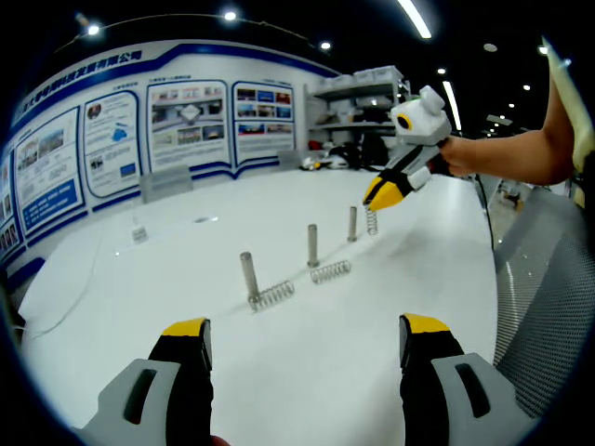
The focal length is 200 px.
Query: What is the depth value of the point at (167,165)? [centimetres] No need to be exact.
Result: 167 centimetres
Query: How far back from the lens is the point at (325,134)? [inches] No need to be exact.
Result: 122 inches
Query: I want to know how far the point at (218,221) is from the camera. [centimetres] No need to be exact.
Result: 45 centimetres
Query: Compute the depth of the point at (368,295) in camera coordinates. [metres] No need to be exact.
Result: 0.20 metres
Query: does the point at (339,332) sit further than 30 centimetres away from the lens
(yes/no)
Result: No
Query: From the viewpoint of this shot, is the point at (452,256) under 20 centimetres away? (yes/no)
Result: No
